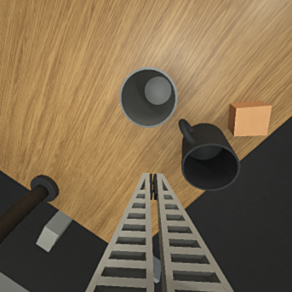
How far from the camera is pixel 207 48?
30.8cm

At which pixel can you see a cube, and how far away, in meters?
(249, 118), 0.295 meters

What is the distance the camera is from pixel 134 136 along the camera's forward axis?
0.397 metres

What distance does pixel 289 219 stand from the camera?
57.59 inches

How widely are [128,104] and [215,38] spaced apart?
18.1cm

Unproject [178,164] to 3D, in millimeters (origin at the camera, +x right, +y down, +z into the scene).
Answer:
(73, 41, 402)

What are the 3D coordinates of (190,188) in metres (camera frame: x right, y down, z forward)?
(0.103, 0.101, 0.422)

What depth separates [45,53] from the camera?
360 mm

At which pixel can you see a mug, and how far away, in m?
(207, 159), 0.380 m

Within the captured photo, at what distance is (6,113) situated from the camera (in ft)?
1.443

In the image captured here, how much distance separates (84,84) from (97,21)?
11.8 centimetres

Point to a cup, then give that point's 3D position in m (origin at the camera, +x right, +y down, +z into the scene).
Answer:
(148, 97), at (0.003, -0.098, 0.353)

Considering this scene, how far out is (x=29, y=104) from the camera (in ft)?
1.365

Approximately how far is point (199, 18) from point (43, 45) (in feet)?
1.015

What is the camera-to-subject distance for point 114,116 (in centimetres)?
38.7

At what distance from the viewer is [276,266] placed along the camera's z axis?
5.490ft

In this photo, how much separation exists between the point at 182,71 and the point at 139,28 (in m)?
0.108
